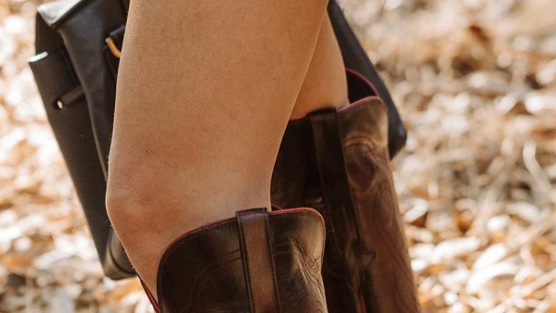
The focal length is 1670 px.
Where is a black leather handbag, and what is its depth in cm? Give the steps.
Position in the image: (93, 91)
Edges: (43, 98), (372, 66)
Span in the image = sqrt((372 - 43)**2 + (98 - 66)**2) = 331 px
Actual span ~ 27.8 cm
Distance = focal length * actual span / span in the image = 1670 * 27.8 / 331 = 140.3 cm
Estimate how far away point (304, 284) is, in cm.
119.4
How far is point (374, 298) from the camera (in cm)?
146.6
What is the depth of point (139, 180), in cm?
115.6
